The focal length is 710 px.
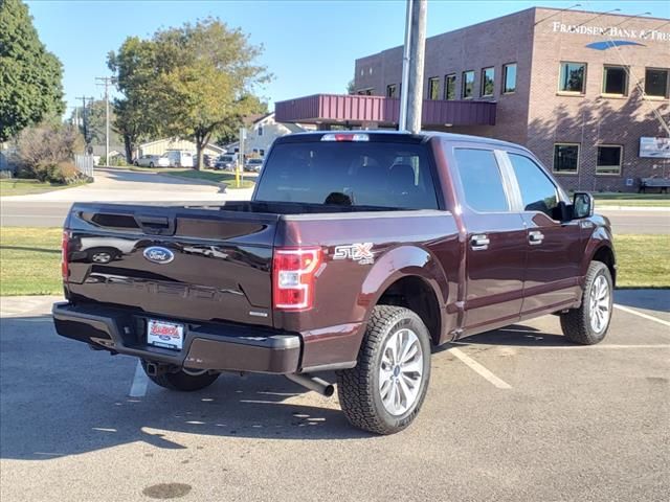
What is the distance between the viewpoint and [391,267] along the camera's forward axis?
4473 mm

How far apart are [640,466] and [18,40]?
182 ft

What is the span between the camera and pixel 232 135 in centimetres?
7744

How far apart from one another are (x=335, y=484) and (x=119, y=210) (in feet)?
7.12

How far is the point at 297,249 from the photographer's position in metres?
3.88

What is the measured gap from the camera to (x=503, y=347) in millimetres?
7113

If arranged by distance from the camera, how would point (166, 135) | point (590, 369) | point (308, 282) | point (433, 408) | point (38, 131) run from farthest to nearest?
point (166, 135) > point (38, 131) > point (590, 369) > point (433, 408) > point (308, 282)

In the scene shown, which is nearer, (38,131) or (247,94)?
(38,131)

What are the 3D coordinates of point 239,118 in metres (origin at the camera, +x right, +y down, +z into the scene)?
(-8.38, -11.59, 62.28)

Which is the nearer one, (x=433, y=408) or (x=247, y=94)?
(x=433, y=408)

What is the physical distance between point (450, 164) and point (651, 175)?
1460 inches

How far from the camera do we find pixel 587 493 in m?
3.89

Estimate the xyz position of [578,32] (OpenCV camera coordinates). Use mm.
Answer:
(12290, -11021, 35938)

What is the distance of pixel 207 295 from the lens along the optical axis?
13.6 ft

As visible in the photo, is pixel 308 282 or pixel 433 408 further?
pixel 433 408

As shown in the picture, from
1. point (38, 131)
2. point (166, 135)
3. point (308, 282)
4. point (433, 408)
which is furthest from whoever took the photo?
point (166, 135)

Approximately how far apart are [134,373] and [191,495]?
8.16 feet

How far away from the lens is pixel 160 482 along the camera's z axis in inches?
158

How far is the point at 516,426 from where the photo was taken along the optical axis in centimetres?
488

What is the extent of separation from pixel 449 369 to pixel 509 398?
0.87 m

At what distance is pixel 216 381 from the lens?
19.7ft

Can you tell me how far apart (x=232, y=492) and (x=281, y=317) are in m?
0.99

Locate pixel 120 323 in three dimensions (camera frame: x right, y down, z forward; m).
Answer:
(-1.35, 0.46, 4.48)
